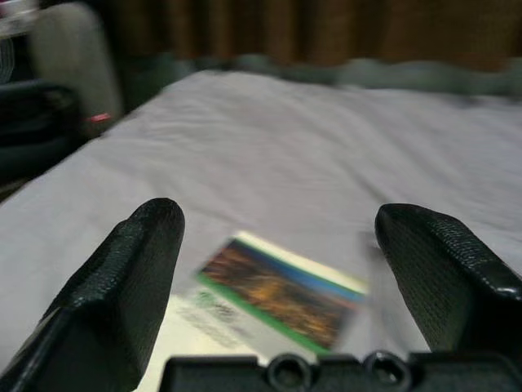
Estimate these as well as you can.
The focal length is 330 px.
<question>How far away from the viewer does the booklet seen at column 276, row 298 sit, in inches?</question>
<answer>15.2 inches</answer>
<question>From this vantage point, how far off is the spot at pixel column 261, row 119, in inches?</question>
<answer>31.5 inches</answer>
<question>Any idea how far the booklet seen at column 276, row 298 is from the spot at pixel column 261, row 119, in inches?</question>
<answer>20.1 inches</answer>
